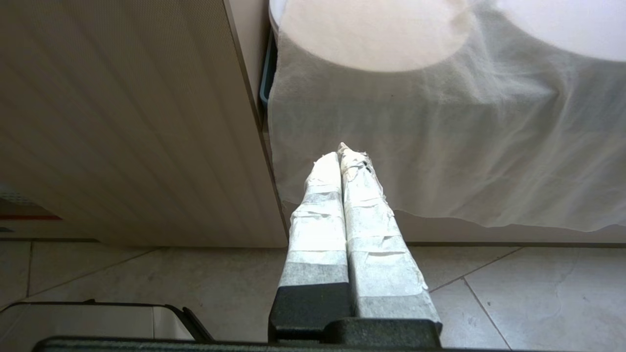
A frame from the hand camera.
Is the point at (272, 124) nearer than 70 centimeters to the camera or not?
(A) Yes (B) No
A

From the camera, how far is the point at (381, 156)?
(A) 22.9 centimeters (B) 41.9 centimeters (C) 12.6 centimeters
B

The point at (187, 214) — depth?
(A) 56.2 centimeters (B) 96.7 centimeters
A

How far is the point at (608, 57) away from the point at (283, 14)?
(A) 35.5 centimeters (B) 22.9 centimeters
A

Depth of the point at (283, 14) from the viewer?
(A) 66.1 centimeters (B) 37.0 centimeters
B

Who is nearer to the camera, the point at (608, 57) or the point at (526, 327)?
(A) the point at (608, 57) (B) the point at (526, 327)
A

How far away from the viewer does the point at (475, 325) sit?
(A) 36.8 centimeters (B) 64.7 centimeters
B

